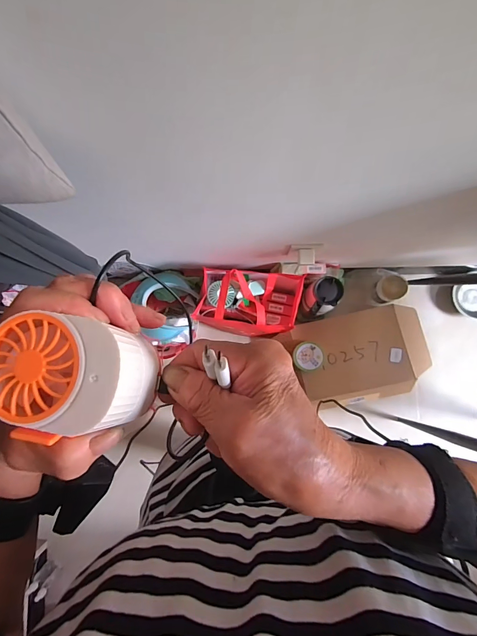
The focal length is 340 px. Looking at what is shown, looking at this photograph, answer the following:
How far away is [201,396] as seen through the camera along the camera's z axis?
169mm

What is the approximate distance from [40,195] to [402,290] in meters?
1.118

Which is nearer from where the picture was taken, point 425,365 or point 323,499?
point 323,499

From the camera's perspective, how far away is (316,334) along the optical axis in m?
1.193

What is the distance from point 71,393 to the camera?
5.33 inches

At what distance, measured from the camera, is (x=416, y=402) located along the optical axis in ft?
4.174

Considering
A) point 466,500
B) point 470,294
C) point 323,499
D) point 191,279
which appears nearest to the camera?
point 323,499

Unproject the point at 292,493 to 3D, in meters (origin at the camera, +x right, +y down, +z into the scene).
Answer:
(0.023, 0.079, 0.157)

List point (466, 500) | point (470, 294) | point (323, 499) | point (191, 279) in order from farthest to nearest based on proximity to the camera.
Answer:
point (470, 294), point (191, 279), point (466, 500), point (323, 499)

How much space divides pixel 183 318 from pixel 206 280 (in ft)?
0.671

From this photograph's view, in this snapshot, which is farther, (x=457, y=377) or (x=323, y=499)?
(x=457, y=377)

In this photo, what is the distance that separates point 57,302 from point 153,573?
0.166m

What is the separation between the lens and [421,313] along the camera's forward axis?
1.326m

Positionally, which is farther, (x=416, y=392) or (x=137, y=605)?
(x=416, y=392)

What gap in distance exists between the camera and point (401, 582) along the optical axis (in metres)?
0.183

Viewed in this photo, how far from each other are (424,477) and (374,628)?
7.1cm

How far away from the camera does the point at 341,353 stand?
1.190 meters

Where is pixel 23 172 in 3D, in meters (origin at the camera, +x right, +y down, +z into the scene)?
(-0.254, -0.170, 0.367)

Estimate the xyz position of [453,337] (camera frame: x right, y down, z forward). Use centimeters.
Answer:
(74.4, 7.1, 129.7)

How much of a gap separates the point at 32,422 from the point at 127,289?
1.101 meters

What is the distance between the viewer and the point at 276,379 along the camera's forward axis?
0.545 feet

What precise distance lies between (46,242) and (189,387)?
0.456 meters

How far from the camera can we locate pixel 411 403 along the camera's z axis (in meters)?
1.279
